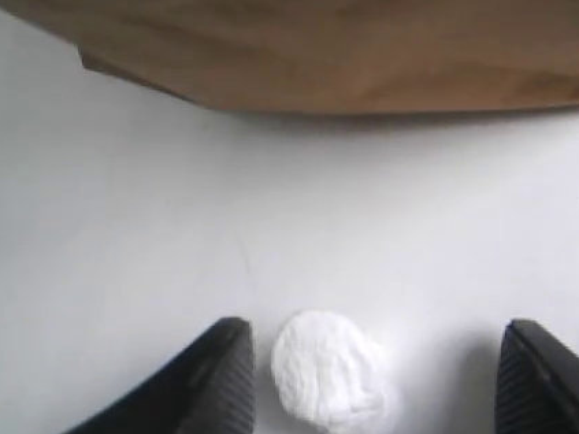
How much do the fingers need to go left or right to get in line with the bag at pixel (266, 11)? 0.6 inches to the left
